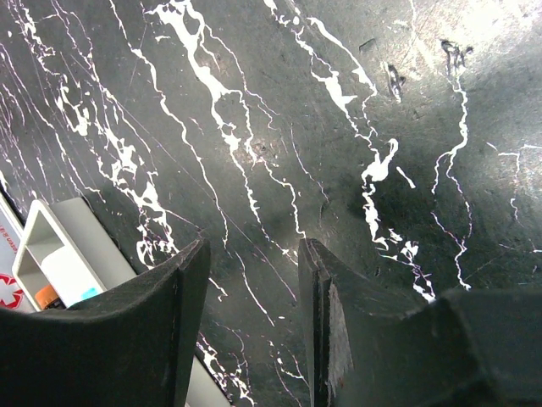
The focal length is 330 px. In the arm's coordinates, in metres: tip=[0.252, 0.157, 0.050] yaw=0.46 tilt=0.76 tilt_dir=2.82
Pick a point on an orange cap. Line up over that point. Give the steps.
Orange cap: at (46, 296)
Spot straight below the gripper: (294, 217)
Gap right in the image ≈ -0.243 m
Gap up in the image ≈ -0.127 m
Image right, in the arm's axes = (cos(yaw), sin(yaw)) = (cos(0.46), sin(0.46)) = (0.896, 0.444)
Image up, in the arm's axes = (-sin(yaw), cos(yaw)) = (-0.444, 0.896)
Move = gap right × image right + gap up × image up = -0.243 × (0.896, 0.444) + (-0.127) × (-0.444, 0.896) = (-0.161, -0.222) m
Target = tip + move = (0.252, 0.157) + (-0.161, -0.222) = (0.091, -0.065) m
Distance to move = √((-0.161)² + (-0.222)²) = 0.274 m
Lined up before moving (within 0.02 m)? 0.274 ≥ 0.02, so no
